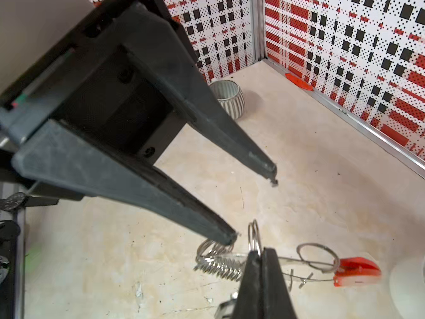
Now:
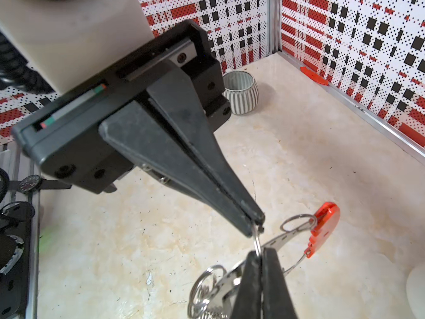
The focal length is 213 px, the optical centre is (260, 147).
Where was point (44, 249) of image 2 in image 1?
[31, 267]
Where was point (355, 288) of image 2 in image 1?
[341, 287]
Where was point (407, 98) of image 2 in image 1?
[386, 101]
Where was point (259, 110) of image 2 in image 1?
[246, 117]
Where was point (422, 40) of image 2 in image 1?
[396, 46]
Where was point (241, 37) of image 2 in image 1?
[226, 46]
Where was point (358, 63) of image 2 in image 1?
[339, 68]
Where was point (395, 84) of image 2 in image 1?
[374, 87]
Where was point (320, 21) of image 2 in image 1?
[302, 29]
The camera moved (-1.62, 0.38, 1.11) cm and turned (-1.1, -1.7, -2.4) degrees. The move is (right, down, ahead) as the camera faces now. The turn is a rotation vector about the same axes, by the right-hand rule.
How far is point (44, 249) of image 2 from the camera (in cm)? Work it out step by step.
Match in image 1: (31, 267)
Lens distortion: small, but non-square pixels can throw off triangulation
Depth by eye ~ 37.5 cm
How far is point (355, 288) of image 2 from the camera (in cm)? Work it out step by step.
Match in image 1: (341, 287)
Lens distortion: small, but non-square pixels can throw off triangulation
Depth by eye ~ 32.4 cm
